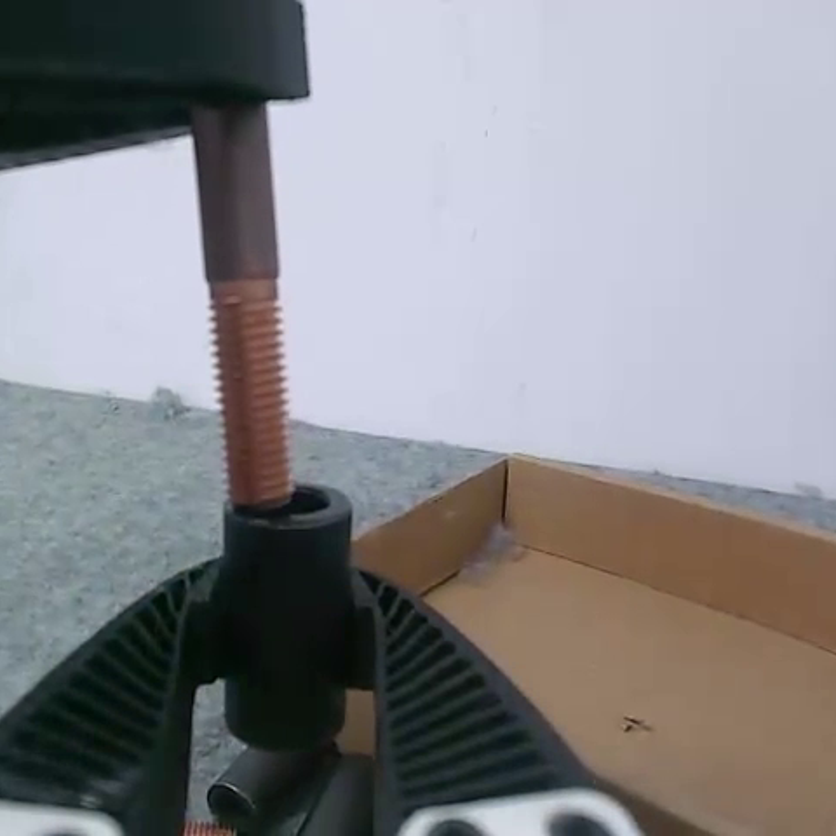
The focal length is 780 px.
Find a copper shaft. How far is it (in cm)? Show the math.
Position in the image: (230, 134)
Endpoints: (228, 108), (263, 507)
Size in the image = sqrt((263 - 228)^2 + (507 - 108)^2) = 401 px
Actual size ≈ 5.4 cm
Depth = focal length * actual size / size in the image = 780 * 5.4 / 401 = 10.5 cm
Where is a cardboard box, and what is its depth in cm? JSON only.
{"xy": [690, 636], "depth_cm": 29.9}
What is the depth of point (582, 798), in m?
0.076
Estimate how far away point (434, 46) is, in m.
0.437
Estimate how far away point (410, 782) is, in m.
0.081
